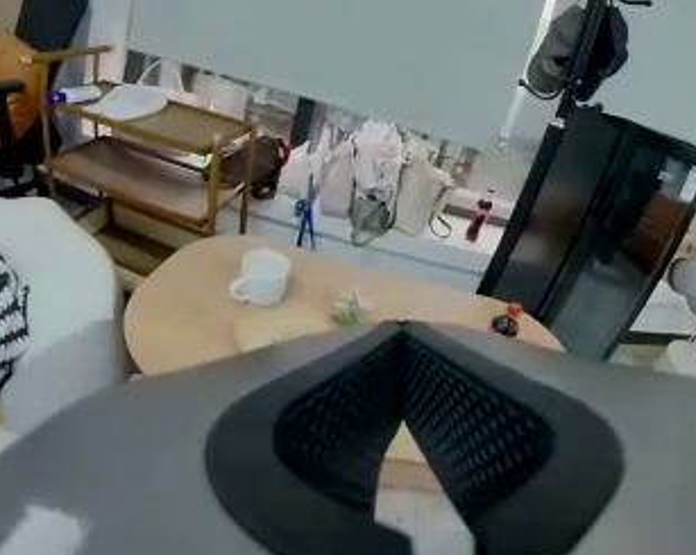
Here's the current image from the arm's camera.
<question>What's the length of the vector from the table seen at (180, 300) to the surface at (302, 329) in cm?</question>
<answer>About 25.6 centimeters</answer>
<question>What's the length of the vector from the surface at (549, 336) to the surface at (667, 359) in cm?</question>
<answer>About 99.3 centimeters</answer>
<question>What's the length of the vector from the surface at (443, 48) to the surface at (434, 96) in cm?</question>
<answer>About 19.2 centimeters</answer>
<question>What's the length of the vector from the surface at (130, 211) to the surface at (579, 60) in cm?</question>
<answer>About 170.8 centimeters</answer>
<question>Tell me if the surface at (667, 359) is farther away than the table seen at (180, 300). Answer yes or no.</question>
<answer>Yes</answer>
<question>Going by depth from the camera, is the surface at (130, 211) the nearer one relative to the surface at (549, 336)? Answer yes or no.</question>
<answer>No</answer>
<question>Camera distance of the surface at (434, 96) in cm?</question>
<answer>About 114.7 centimeters</answer>
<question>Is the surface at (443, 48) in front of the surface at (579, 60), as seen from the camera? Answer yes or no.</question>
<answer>No</answer>
